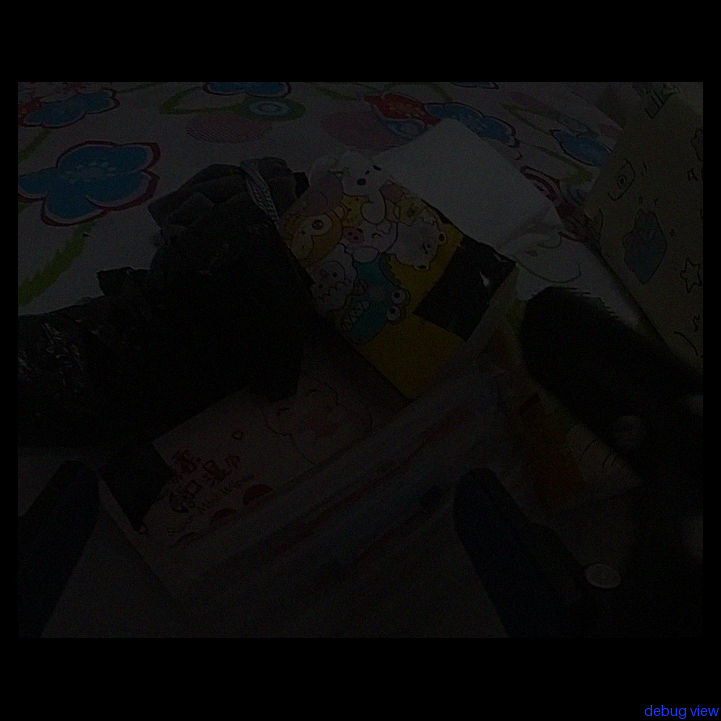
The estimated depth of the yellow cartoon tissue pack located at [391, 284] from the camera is 6 inches.
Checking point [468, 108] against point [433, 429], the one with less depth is point [433, 429].
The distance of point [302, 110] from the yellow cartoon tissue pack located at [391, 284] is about 9 inches.
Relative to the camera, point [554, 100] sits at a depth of 17 inches.
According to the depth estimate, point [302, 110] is 12 inches from the camera.
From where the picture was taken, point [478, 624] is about 5 inches away.
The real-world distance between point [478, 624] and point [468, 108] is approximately 15 inches.
